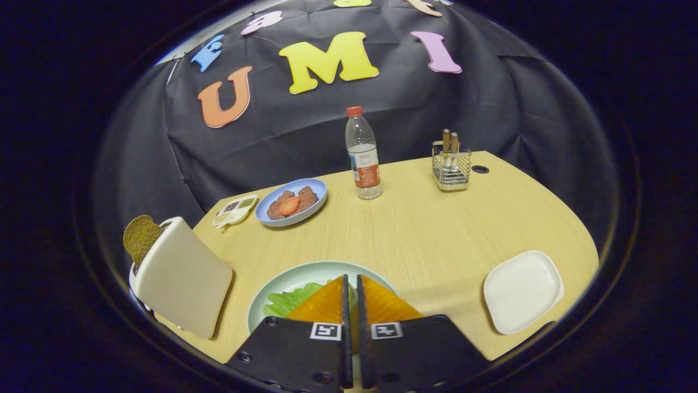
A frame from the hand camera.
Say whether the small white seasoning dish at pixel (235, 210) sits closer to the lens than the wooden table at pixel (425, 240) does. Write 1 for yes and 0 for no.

0

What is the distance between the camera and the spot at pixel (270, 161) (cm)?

69.7 cm

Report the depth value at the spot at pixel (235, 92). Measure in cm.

49.6 cm

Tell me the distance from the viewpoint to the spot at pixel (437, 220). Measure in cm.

30.9 cm

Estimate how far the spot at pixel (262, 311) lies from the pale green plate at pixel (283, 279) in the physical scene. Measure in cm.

7.5 cm

